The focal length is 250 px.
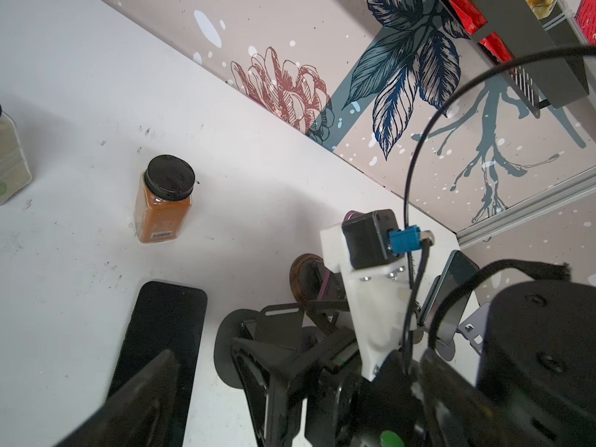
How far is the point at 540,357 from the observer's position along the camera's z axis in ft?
0.267

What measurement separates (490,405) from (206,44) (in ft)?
2.063

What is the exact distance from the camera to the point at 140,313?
25.7 centimetres

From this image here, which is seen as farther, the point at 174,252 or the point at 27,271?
the point at 174,252

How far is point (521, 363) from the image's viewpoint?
8.1 cm

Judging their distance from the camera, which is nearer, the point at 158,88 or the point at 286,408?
the point at 286,408

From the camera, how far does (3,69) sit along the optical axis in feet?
0.956

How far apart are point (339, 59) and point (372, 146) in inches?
8.71

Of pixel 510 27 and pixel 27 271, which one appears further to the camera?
pixel 510 27

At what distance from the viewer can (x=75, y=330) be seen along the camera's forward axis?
231 mm

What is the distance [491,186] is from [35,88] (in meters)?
0.976

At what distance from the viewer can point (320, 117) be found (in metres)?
0.608

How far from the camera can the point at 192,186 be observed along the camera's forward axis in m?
0.244

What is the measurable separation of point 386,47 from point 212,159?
1.315 feet

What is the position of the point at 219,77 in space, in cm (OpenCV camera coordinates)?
(-17.5, -30.2, 54.8)

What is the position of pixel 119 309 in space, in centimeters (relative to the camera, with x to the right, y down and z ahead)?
(-18.3, 8.1, 25.6)

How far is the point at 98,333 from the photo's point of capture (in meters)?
0.239

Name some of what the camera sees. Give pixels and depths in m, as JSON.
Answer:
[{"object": "orange spice jar", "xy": [164, 201], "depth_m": 0.239}]
